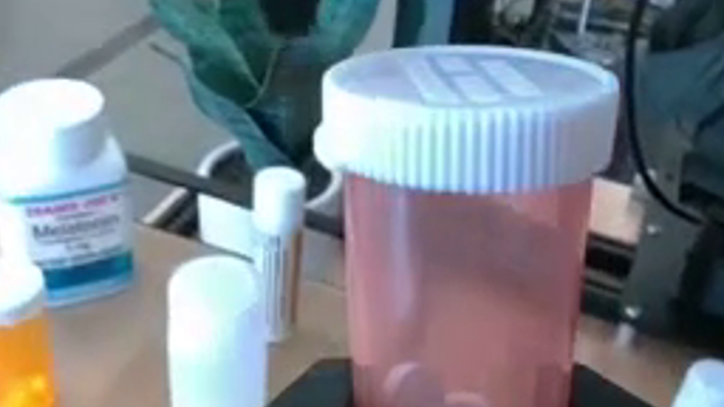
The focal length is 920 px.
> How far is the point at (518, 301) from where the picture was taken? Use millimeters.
83 mm
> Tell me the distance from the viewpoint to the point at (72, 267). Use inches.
14.4 in
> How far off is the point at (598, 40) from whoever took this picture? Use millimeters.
2329 mm
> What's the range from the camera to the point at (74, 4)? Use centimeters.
315.3 cm
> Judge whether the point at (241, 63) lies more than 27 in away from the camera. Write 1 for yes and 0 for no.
0
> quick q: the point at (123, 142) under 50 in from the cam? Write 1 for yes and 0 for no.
0
